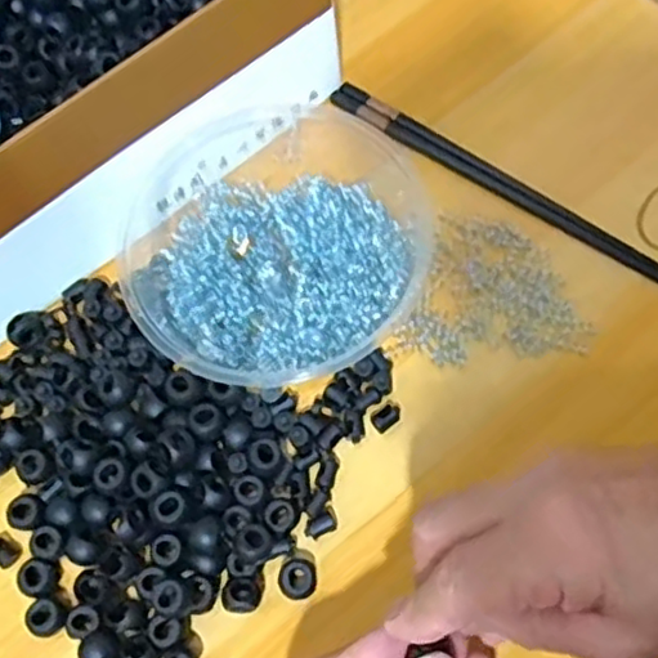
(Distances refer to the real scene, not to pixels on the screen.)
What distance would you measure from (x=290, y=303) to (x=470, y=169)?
13.4 centimetres

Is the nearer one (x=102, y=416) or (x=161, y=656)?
(x=161, y=656)

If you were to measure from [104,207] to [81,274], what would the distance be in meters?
0.04

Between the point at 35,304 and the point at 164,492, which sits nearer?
the point at 164,492

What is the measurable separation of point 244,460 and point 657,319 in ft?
0.72

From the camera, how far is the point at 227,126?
17.17 inches

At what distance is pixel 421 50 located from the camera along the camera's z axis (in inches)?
18.93

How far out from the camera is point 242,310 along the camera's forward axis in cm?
38.8

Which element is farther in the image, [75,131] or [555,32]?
[555,32]

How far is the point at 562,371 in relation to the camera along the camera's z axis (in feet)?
1.28

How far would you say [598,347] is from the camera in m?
0.39

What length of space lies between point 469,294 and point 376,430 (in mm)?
87

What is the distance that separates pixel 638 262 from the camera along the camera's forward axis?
410mm

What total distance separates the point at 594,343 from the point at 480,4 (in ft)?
0.77

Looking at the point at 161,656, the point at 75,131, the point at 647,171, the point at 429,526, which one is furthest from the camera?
the point at 647,171

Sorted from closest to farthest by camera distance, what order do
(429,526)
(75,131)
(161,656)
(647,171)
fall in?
(429,526) < (161,656) < (75,131) < (647,171)

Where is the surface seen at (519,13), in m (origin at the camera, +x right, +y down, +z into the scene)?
(0.117, -0.193, 0.483)

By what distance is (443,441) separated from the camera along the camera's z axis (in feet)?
1.25

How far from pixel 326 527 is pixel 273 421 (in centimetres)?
5.7

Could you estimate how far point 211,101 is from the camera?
0.43 m

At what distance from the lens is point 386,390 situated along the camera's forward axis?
0.39 meters

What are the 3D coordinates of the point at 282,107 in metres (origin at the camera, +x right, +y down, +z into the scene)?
(-0.025, -0.123, 0.448)

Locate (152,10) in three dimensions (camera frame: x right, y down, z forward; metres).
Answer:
(-0.095, -0.173, 0.443)
